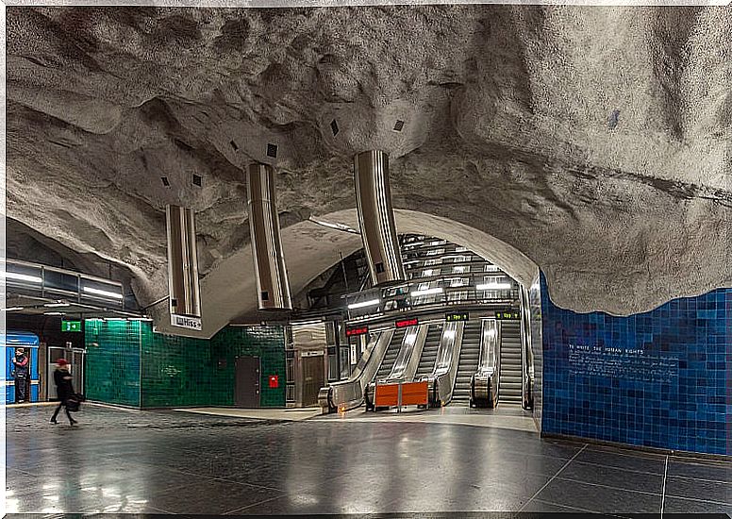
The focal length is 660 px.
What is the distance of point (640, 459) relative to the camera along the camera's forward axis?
7.46 meters

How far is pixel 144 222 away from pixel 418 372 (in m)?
9.71

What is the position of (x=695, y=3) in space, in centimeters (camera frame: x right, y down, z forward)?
(250, -194, 503)

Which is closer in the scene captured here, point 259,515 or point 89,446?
point 259,515

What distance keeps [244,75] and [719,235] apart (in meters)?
5.57

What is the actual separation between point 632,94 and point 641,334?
11.5 ft

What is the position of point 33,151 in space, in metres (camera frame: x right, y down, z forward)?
(-3.79, -1.23, 7.56)

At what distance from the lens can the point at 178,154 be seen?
7.85 meters

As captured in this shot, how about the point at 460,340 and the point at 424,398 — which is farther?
the point at 460,340

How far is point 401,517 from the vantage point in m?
4.85

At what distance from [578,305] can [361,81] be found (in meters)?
4.76

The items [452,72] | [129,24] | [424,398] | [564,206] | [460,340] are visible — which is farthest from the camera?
[460,340]

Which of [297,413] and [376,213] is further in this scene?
[297,413]

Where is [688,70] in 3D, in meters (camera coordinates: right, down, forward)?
(2.70, -1.58, 5.55)

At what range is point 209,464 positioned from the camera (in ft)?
23.6

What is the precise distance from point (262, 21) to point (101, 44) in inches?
49.6

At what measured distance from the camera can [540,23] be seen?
4.89 meters

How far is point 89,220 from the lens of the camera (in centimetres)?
990

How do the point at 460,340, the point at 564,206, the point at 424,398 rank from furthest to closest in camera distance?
the point at 460,340, the point at 424,398, the point at 564,206

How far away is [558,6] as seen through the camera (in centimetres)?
475

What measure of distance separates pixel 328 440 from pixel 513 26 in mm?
6231

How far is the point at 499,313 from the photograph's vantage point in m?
18.0

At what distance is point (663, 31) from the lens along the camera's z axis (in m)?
5.32
